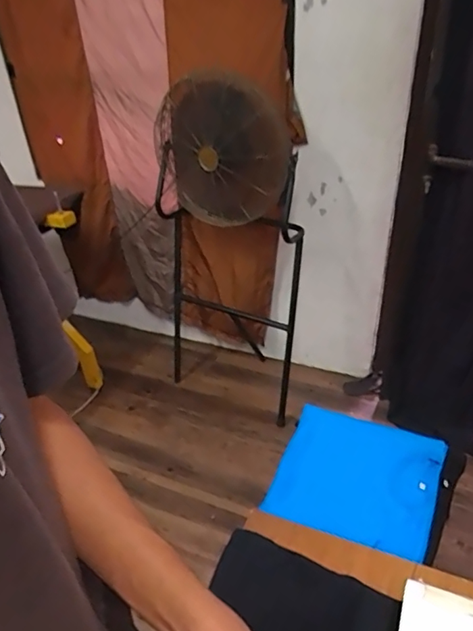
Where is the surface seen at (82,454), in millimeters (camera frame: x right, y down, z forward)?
(-125, 112, 394)

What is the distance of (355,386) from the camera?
215.2 cm

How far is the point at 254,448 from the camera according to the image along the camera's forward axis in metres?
1.937

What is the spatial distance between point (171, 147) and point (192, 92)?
0.715 ft

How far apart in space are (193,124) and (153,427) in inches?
47.04

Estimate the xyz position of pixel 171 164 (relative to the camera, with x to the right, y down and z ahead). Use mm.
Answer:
(-232, -536, 1756)

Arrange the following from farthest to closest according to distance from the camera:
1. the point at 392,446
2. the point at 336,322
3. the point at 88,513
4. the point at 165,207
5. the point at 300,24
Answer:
1. the point at 336,322
2. the point at 165,207
3. the point at 300,24
4. the point at 392,446
5. the point at 88,513

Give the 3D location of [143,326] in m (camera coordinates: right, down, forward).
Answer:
(-0.486, 0.059, 2.566)

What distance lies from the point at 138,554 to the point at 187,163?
1486mm

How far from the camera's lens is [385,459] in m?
1.116

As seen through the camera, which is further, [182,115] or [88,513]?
[182,115]

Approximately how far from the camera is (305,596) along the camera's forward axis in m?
0.680

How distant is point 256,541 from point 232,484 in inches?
43.20

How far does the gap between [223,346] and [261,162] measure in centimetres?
116.5

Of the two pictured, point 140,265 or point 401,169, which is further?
point 140,265

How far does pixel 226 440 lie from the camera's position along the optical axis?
197.4 cm

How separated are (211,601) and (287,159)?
1.371 metres

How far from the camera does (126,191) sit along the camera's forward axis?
2.121 metres

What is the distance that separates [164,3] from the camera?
1558 mm

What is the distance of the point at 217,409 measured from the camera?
2090mm

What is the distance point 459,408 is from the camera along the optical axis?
199.7 centimetres

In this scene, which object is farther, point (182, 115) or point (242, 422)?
point (242, 422)

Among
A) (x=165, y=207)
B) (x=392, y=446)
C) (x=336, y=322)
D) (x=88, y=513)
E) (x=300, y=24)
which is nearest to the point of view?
(x=88, y=513)
